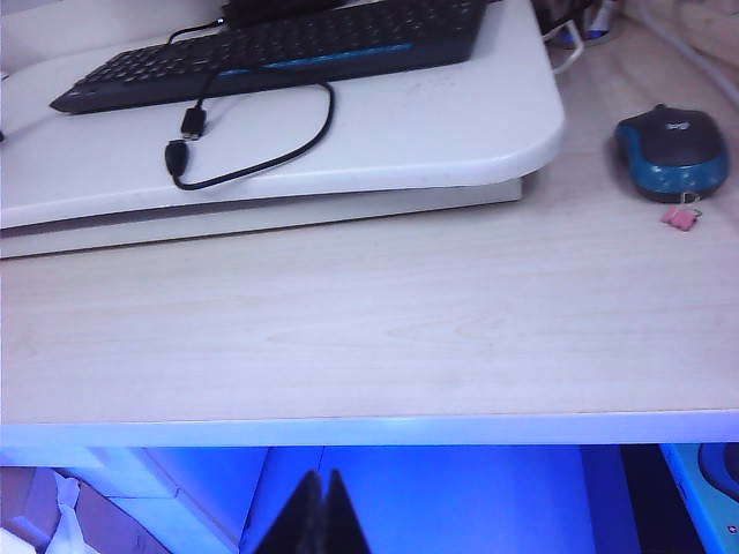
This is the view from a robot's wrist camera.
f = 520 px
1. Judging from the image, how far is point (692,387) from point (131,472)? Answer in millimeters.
About 718mm.
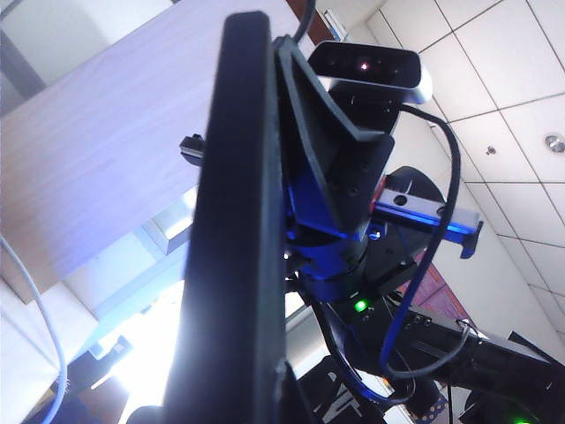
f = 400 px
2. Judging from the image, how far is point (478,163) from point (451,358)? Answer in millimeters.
About 3383mm.
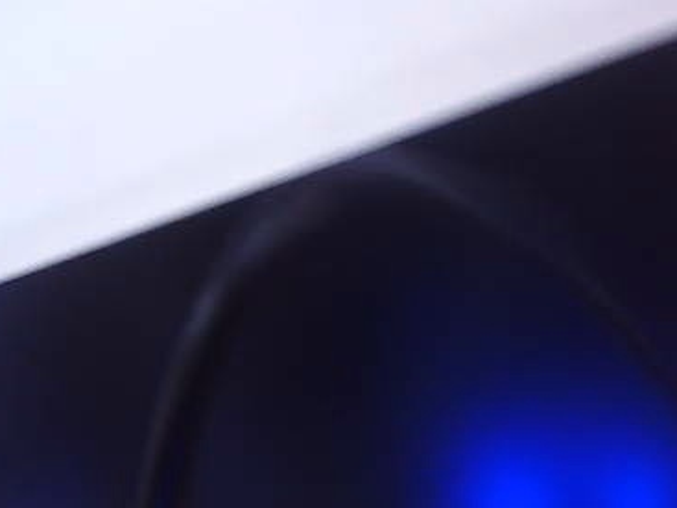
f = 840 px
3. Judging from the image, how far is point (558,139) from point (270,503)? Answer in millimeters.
About 259mm.
